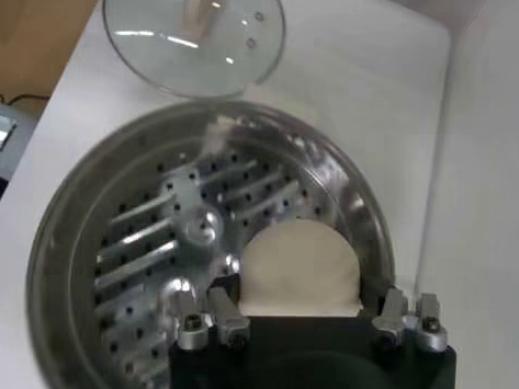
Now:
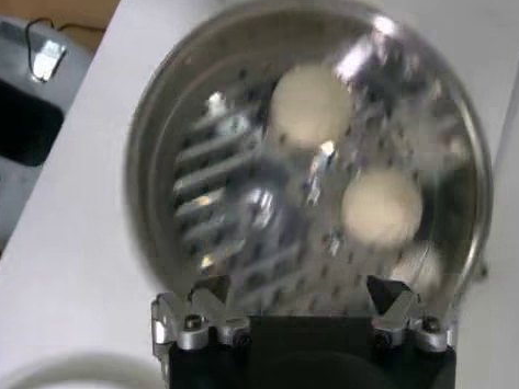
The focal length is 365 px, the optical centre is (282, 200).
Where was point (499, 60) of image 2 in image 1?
[418, 122]
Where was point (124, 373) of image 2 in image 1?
out of view
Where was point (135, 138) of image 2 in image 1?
[41, 251]
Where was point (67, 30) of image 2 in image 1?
[19, 102]
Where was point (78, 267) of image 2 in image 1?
[8, 364]
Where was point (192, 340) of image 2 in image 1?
on the gripper
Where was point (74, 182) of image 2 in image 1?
[5, 274]
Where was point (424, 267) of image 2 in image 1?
hidden
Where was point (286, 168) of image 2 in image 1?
[206, 254]
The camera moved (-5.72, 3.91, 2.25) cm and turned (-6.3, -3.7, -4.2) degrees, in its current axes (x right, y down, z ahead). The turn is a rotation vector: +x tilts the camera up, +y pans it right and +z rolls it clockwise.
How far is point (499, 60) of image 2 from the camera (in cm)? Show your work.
In image 1: (418, 122)
Lens distortion: small
Corrected for the turn = (418, 122) rotated by (6.3, 3.7, 4.2) degrees = (457, 88)
Parallax in x = 457 - 499 = -42 px
Pixels from centre = 457 - 282 = 175 px
Depth = (focal length × move right - pixels from centre × move ahead) / parallax = (365 × (-5.72) - 175 × 2.25) / (-42) = (-2087.8 - 393.75) / (-42) = -2481.55 / (-42) = 59.1 cm
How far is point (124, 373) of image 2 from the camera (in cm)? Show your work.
In image 1: out of view, so can't triangulate
Estimated depth ≈ 43.9 cm
